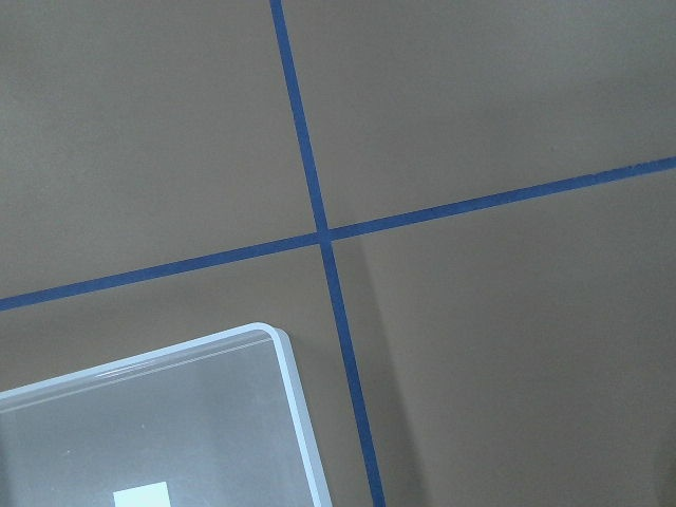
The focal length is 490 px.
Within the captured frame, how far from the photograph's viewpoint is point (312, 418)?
40.3 cm

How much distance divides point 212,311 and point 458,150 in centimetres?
24.9

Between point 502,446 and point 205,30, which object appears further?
point 205,30

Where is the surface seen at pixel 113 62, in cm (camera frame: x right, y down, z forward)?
(-19.8, -17.1, 43.2)

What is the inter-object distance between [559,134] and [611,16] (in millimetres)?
116

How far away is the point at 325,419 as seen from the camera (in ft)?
1.322

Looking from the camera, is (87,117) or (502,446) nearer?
(502,446)

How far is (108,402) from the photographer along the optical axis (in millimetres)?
407

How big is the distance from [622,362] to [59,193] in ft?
1.621

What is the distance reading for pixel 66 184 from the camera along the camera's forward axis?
0.424 m

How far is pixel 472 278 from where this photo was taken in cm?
40.9

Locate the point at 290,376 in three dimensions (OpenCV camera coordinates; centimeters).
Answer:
(-3.8, 9.7, 39.8)

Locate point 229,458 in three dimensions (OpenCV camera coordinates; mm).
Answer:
(-89, 165, 401)

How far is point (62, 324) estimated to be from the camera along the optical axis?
16.32 inches

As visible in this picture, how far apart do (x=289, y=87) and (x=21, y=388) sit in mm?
337

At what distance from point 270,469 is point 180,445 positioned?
77 mm

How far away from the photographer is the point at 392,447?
40.0 cm

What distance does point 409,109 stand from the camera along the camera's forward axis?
42.2 centimetres

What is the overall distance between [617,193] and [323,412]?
305mm

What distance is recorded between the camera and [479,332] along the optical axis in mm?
405
